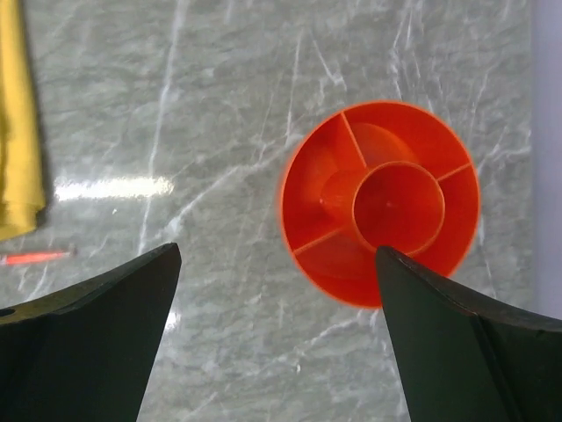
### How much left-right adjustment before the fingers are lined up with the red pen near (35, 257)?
22.2 cm to the left

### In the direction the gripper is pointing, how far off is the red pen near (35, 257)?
approx. 8.0 cm

